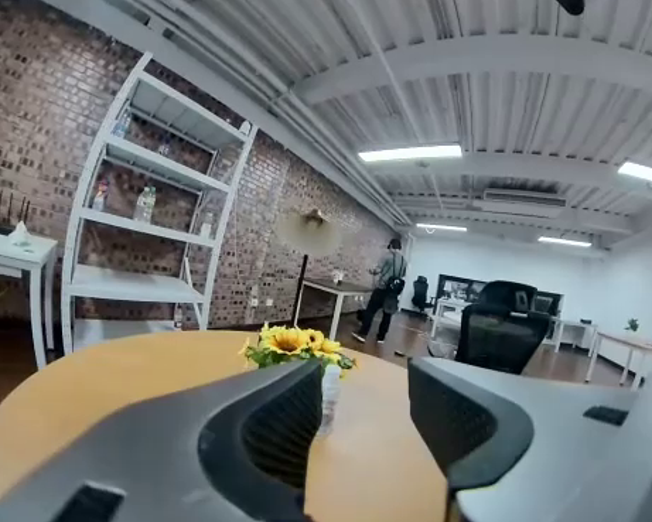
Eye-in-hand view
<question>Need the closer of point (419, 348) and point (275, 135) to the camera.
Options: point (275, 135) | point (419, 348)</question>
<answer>point (275, 135)</answer>
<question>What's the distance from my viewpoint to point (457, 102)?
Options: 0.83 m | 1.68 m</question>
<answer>1.68 m</answer>
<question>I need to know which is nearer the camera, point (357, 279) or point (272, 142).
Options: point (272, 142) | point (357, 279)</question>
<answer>point (272, 142)</answer>
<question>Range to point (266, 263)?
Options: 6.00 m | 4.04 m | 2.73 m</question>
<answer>2.73 m</answer>
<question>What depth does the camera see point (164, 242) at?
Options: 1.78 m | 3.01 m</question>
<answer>1.78 m</answer>
